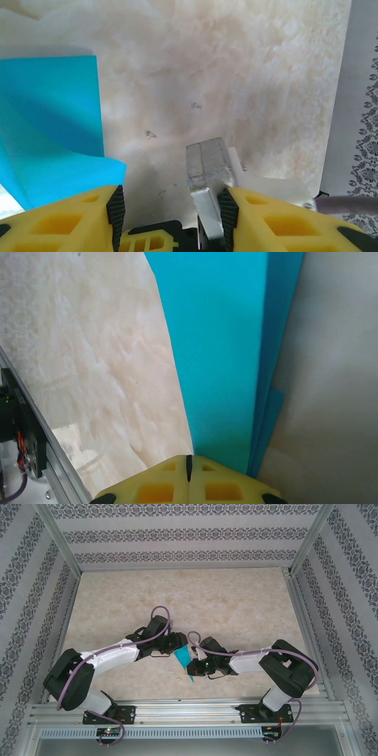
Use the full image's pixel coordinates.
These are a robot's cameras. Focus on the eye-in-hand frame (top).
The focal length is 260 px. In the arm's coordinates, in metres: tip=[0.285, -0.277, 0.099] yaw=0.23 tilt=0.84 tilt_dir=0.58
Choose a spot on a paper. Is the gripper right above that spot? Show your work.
Paper: pixel (36, 122)
Spot straight below the gripper: (67, 141)
Gap right in the picture ≈ -0.016 m
Gap up in the picture ≈ 0.015 m
Picture right, in the arm's axes = (cos(yaw), sin(yaw)) = (cos(0.23), sin(0.23)) = (0.974, 0.228)
Picture up, in the arm's axes = (-sin(yaw), cos(yaw)) = (-0.228, 0.974)
Move = gap right · picture right + gap up · picture up = -0.016 · (0.974, 0.228) + 0.015 · (-0.228, 0.974) = (-0.019, 0.011) m
New position = tip + move = (0.285, -0.277) + (-0.019, 0.011) = (0.266, -0.266) m
Distance to move = √((-0.019)² + 0.011²) = 0.022 m
Lined up (within 0.02 m)? 0.022 ≥ 0.02, so no
